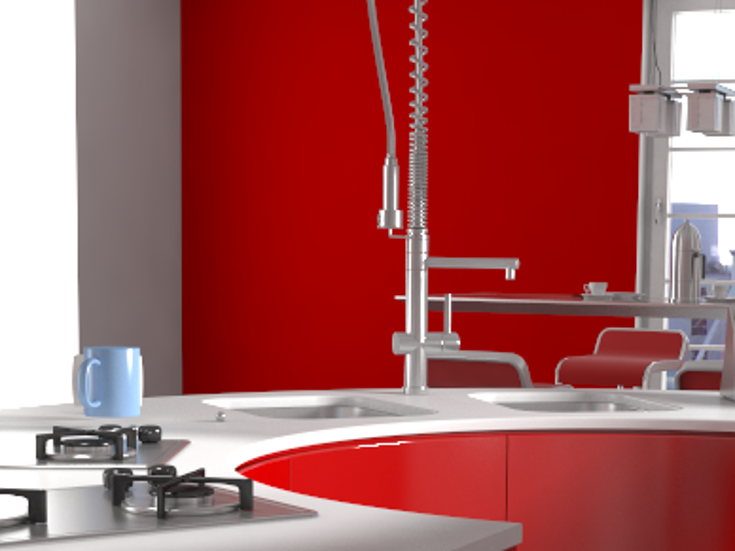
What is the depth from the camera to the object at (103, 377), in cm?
258.4
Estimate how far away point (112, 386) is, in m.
2.42
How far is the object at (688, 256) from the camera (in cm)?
582.0
